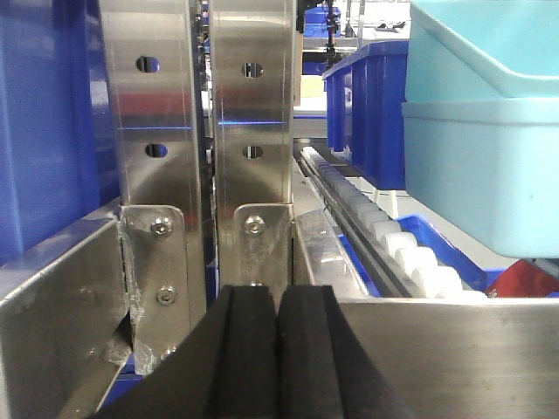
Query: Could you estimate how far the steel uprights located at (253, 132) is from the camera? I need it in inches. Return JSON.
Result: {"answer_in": 9.7}
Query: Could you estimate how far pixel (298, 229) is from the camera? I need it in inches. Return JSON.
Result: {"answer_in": 11.0}
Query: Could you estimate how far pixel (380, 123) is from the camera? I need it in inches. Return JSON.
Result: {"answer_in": 19.9}
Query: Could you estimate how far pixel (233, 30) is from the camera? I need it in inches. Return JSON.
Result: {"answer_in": 9.4}
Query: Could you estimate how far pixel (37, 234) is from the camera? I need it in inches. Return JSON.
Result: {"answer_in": 10.0}
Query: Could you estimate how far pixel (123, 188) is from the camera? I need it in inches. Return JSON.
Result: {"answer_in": 10.2}
